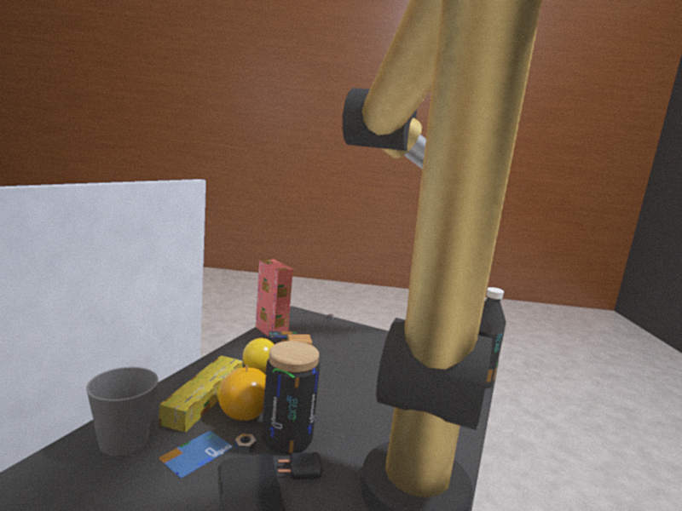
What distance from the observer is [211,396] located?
732 mm

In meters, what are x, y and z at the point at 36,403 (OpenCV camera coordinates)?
(-0.638, 0.310, 0.931)

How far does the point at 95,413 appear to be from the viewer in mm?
586

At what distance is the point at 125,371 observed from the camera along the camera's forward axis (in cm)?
65.4

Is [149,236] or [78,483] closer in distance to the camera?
[78,483]

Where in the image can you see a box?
[196,395]

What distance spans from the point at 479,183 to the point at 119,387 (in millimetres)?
576

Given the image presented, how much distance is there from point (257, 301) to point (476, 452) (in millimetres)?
577

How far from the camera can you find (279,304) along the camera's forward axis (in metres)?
0.992

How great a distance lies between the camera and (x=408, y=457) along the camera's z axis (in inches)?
21.25

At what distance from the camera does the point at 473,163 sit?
40.4 cm

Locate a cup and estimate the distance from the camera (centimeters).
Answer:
[124, 415], 58.6 centimeters

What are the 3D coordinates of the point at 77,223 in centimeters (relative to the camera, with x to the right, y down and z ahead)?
(-55.8, -6.8, 94.0)

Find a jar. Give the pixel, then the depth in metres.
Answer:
(290,396), 0.618 metres

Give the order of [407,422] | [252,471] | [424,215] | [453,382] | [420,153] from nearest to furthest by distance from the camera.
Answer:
[424,215] → [453,382] → [407,422] → [252,471] → [420,153]

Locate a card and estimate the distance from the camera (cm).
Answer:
[195,454], 62.5 cm

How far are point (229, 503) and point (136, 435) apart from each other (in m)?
0.171

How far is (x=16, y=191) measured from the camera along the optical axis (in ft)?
2.682

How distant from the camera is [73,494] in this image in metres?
0.538

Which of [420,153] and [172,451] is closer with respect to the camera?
[172,451]

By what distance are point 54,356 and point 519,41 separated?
1034 mm
